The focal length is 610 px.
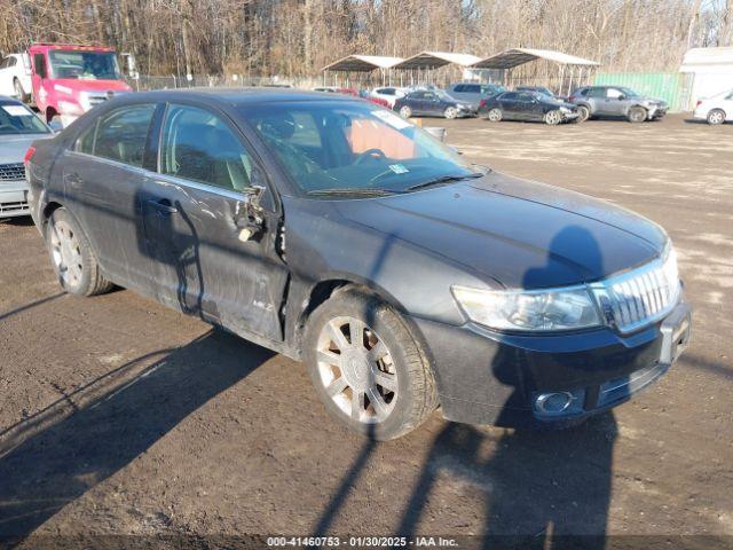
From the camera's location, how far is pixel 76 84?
621 inches

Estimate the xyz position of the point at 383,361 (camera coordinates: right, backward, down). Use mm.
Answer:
(81, -2953, 420)

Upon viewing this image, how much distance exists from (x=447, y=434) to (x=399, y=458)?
0.34 metres

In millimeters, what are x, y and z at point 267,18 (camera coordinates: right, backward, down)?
(-8025, -49250, -20735)

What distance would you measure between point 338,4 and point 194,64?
16.7 m

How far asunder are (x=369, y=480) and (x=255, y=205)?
1.53 m

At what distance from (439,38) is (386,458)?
209ft

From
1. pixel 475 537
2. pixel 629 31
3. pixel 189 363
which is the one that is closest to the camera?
pixel 475 537

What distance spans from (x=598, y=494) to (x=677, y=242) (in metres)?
5.02

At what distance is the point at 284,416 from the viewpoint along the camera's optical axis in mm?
3305

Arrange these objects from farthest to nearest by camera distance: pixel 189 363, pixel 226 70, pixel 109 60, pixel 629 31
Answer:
pixel 629 31 → pixel 226 70 → pixel 109 60 → pixel 189 363

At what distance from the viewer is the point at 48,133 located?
8320mm

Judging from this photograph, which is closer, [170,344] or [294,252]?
[294,252]

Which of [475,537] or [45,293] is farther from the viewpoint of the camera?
[45,293]

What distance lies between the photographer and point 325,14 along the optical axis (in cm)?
5178

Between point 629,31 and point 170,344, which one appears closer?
point 170,344

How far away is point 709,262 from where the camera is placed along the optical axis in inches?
239

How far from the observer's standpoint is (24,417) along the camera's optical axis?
3.27 m

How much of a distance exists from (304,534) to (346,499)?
27cm

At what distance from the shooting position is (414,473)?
9.30 feet

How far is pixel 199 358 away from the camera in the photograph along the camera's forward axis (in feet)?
13.0

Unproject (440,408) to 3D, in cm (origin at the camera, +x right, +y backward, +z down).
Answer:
(38, -312, 68)

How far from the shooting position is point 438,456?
9.73 feet
